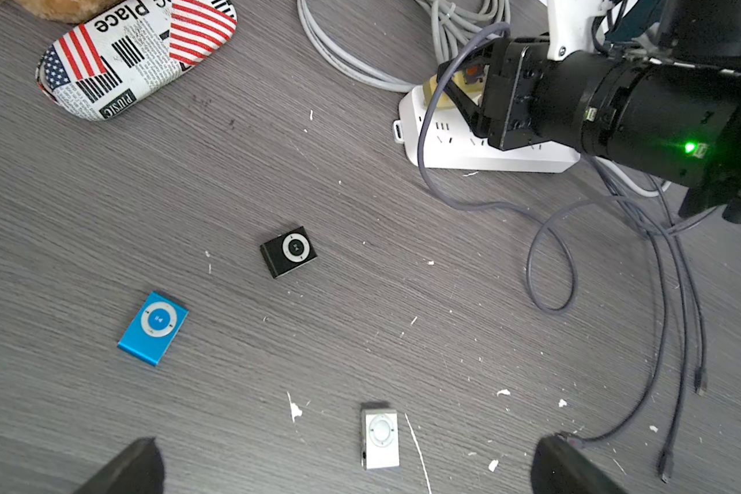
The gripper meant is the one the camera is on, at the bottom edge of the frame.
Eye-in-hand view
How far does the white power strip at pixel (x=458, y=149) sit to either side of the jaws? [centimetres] Right by 11.7 cm.
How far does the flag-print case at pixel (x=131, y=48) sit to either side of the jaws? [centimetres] Left by 15.4 cm.
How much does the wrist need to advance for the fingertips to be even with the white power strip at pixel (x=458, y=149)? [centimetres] 31.9 cm.
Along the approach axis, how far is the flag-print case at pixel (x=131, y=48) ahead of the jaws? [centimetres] 25.3 cm.
